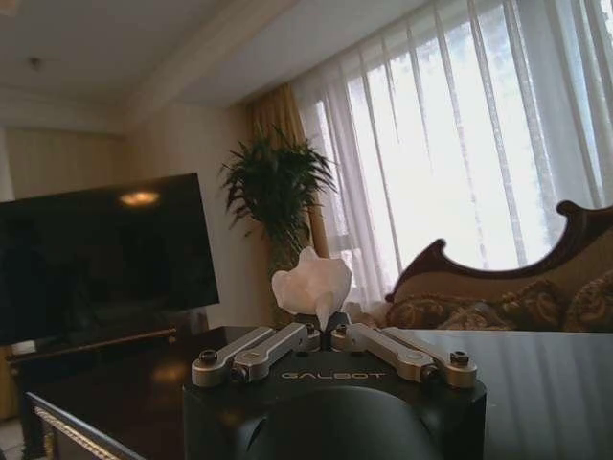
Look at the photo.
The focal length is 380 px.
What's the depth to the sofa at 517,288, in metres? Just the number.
1.55

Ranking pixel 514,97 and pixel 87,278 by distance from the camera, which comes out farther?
pixel 87,278

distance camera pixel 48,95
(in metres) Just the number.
2.77

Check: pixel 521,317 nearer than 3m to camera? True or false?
True

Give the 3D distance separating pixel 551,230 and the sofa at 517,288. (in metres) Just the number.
0.67

